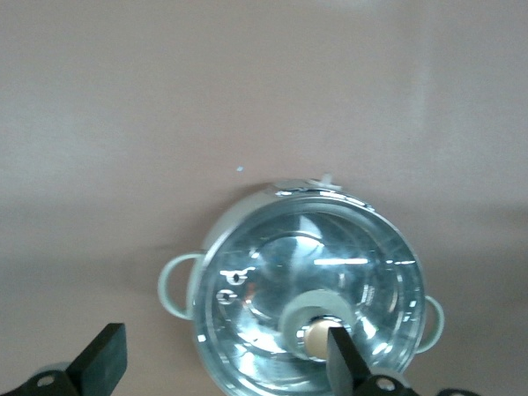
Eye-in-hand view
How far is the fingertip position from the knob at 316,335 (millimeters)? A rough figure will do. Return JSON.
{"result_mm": 144}
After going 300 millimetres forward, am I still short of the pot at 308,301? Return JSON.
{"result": false}
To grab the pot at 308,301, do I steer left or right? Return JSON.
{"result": "right"}
